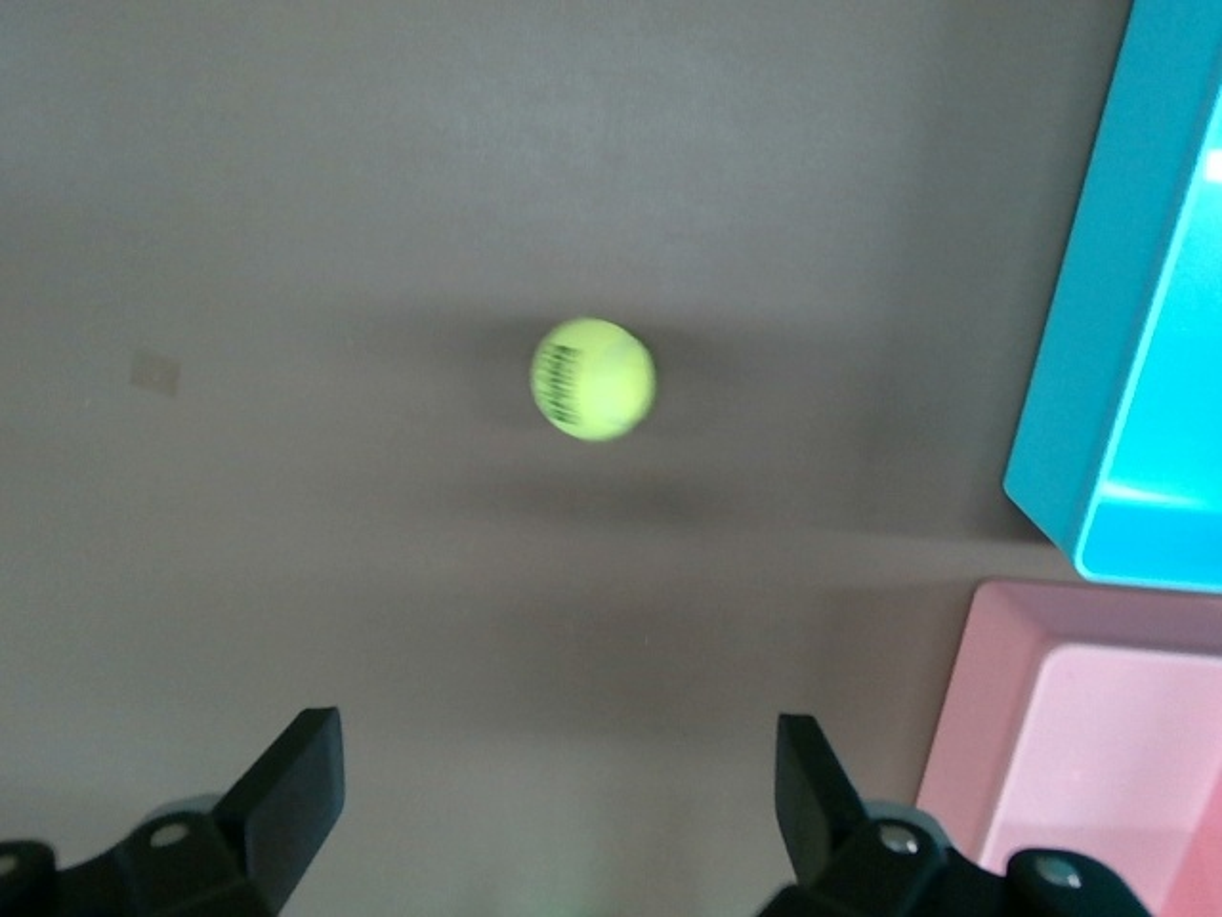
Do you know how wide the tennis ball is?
70 millimeters
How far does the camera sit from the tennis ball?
389 millimeters
